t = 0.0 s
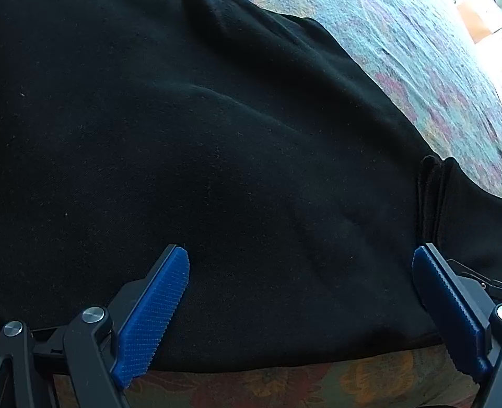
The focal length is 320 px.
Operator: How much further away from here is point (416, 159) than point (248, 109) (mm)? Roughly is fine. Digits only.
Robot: 86
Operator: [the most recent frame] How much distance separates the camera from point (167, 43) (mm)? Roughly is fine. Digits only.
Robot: 145
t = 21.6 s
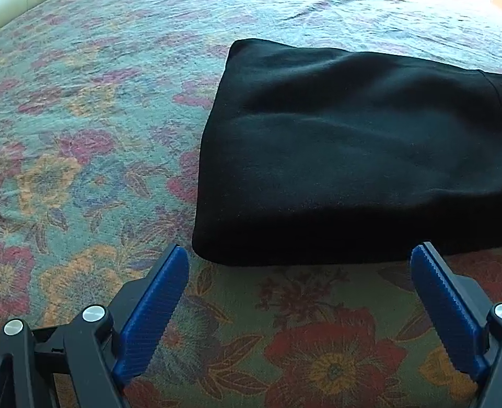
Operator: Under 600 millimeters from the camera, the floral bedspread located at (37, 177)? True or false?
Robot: true
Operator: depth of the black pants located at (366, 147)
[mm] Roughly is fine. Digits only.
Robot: 198
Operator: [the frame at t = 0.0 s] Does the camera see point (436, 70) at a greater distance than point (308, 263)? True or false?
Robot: true
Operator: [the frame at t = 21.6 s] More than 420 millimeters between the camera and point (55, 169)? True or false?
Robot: false
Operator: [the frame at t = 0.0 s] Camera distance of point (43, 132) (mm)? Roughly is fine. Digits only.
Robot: 101
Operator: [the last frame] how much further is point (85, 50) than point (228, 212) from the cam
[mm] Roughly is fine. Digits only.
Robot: 292
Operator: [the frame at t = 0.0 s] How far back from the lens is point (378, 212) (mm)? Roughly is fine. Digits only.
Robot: 210
